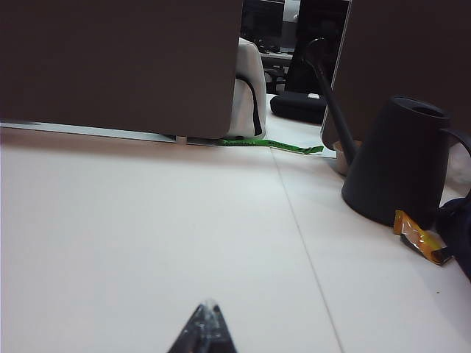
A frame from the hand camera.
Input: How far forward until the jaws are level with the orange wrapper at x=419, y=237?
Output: 28.7 centimeters.
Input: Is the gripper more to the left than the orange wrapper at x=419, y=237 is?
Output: Yes.
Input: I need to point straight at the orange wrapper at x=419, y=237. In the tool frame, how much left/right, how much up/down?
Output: Right by 24.6 centimeters, then down by 22.7 centimeters.
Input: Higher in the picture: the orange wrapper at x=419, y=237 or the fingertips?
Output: The orange wrapper at x=419, y=237.
